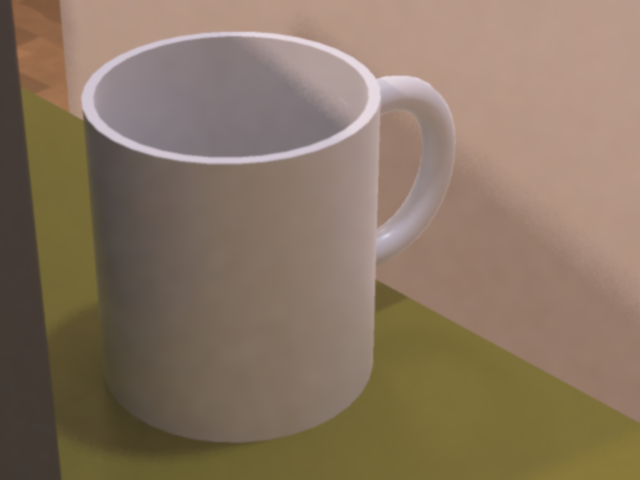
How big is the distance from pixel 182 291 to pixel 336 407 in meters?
0.060

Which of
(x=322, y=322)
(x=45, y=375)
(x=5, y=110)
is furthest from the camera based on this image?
(x=322, y=322)

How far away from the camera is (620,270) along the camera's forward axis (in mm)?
716

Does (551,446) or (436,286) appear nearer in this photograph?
(551,446)

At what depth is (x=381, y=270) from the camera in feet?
2.764

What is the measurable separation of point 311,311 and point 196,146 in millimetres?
75

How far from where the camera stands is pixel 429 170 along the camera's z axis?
455 millimetres

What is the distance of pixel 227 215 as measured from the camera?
1.239 ft

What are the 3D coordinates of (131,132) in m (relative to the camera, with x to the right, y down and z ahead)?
(-0.052, -0.030, 0.432)

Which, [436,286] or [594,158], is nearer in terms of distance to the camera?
[594,158]

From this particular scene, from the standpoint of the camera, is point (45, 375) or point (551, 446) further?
point (551, 446)

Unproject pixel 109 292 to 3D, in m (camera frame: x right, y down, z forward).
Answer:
(-0.055, 0.014, 0.410)

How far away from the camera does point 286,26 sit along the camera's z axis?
82.5 centimetres

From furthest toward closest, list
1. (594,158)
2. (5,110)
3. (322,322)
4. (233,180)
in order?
(594,158) > (322,322) > (233,180) > (5,110)

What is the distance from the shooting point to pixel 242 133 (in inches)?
17.68

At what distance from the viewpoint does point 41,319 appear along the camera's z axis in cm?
29.8

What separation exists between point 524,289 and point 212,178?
41.6 centimetres

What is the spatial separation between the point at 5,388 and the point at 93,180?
0.347ft

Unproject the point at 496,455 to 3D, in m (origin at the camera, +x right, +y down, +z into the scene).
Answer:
(0.047, 0.057, 0.410)

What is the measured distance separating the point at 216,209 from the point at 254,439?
0.072 m

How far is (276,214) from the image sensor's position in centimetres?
38.0

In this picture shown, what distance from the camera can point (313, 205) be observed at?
383 mm

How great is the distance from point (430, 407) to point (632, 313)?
0.314m
